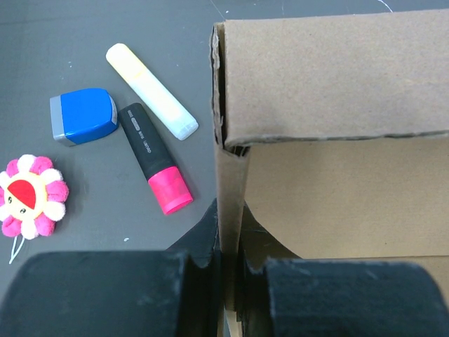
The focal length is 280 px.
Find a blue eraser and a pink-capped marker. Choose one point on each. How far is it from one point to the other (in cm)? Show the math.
Blue eraser: at (83, 114), depth ≈ 23.7 cm
Pink-capped marker: at (161, 172), depth ≈ 22.4 cm
Gap across the image ≈ 8.8 cm
Depth gap = 23.7 − 22.4 = 1.3 cm
Straight-line distance = √(gap across the image² + depth gap²) = √(8.8² + 1.3²) = 8.9 cm
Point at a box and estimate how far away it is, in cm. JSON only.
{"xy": [334, 102], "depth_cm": 6.6}
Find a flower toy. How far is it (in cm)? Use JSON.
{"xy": [33, 187], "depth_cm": 21.9}
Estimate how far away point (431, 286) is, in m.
0.032
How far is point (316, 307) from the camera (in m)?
0.030
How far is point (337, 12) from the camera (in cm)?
27.7
